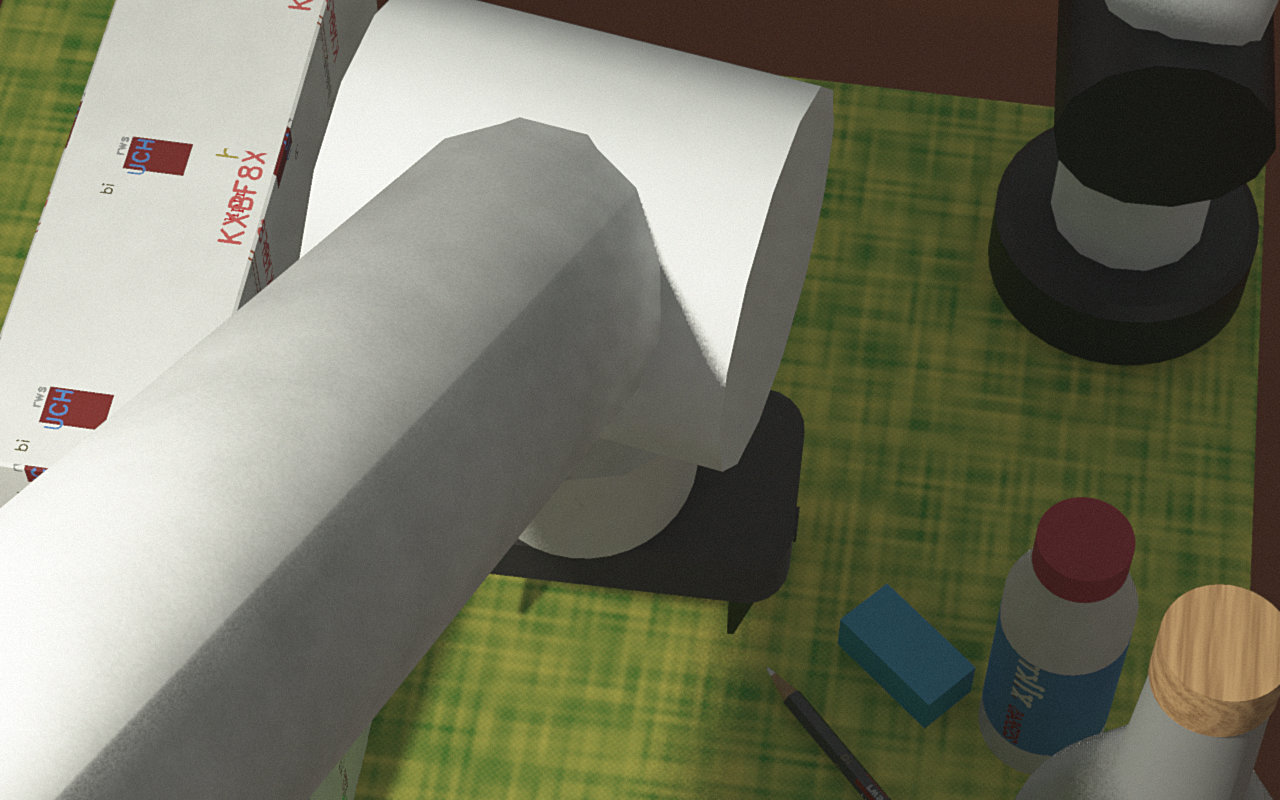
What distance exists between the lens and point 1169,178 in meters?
0.977

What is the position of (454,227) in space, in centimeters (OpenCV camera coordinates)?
(-3.6, -3.4, 56.8)

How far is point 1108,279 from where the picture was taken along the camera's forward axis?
1.038 metres

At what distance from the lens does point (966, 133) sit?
3.675 feet

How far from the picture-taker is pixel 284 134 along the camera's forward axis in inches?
28.68

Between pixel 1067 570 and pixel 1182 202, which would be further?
pixel 1182 202

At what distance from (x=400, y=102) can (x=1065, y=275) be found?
458 mm

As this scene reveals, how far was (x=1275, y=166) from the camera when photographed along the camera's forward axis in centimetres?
229.8

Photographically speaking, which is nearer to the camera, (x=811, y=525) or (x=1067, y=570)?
(x=1067, y=570)

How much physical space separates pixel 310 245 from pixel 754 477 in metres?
0.194

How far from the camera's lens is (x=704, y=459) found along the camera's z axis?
64.8cm

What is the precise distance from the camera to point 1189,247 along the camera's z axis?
104.3 cm

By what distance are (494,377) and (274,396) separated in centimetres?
5.7

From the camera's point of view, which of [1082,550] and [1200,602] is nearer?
[1200,602]

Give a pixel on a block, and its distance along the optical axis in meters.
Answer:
[906,655], 0.973 meters

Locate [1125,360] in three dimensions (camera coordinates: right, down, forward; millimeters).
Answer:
(176, -14, 1052)

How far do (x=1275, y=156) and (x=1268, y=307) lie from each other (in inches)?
5.88

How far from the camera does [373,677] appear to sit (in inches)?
18.87
